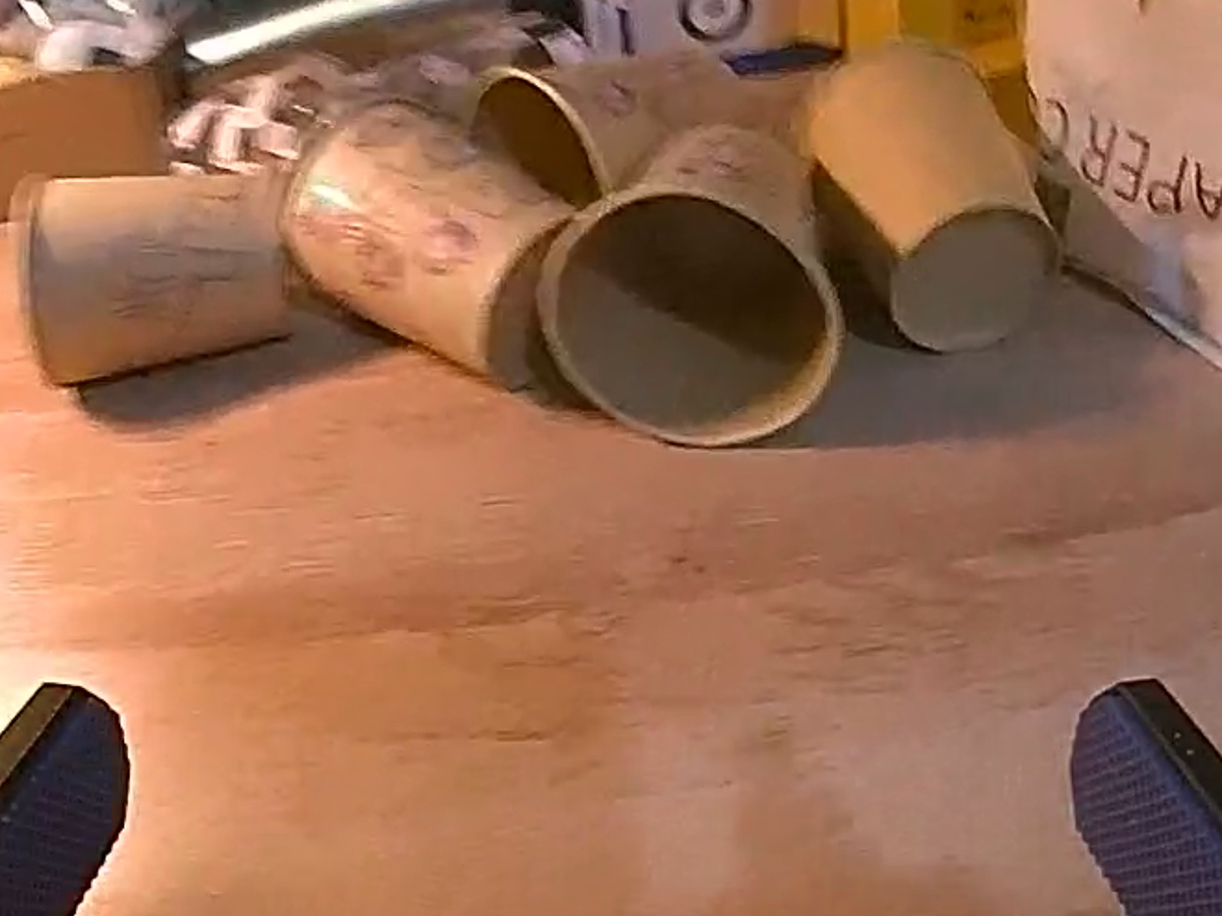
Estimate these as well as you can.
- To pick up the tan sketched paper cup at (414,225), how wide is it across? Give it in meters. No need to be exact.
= 0.06
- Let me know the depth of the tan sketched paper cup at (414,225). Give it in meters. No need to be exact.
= 0.32
